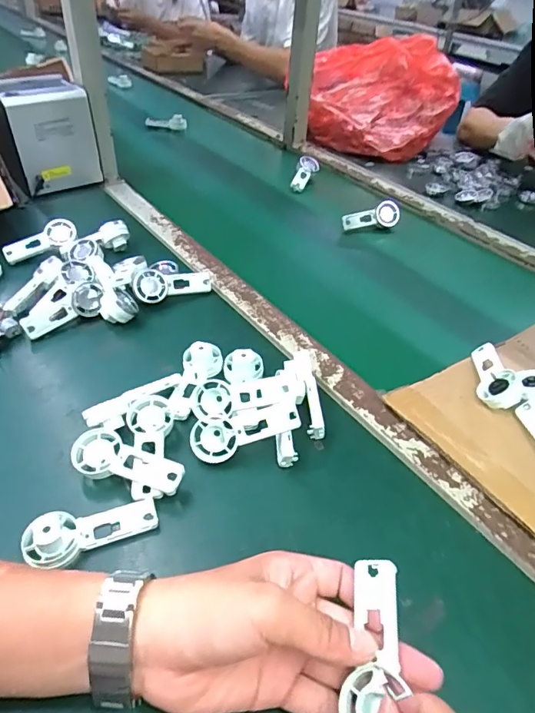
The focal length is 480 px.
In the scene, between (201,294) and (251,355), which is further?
(201,294)

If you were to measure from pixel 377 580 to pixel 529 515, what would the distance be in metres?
0.17

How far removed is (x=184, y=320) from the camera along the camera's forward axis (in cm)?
56.2

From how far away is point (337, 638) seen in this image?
0.25 meters

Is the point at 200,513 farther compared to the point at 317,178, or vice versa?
the point at 317,178

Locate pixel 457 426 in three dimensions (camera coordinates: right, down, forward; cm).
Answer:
(17.6, 6.5, 44.3)

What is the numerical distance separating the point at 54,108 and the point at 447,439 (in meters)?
0.72

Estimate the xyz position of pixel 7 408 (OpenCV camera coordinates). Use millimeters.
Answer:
(-261, 52, 480)

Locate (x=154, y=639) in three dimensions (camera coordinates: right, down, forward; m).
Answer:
(-0.057, 0.143, 0.242)

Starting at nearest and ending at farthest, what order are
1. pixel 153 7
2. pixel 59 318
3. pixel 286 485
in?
1. pixel 286 485
2. pixel 59 318
3. pixel 153 7

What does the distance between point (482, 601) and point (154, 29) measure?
2521mm

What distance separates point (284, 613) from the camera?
241 millimetres

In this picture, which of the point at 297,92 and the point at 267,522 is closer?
the point at 267,522

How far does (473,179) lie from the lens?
3.189ft

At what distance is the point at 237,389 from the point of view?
0.44 m

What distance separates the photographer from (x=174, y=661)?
0.24 m

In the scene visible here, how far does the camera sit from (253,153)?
115.3 centimetres

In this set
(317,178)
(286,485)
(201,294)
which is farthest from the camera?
(317,178)

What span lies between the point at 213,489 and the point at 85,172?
636 millimetres

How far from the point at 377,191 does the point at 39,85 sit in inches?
23.97

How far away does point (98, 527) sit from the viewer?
0.36m

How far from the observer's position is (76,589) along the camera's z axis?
26.2 cm

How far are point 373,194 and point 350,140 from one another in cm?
19.5
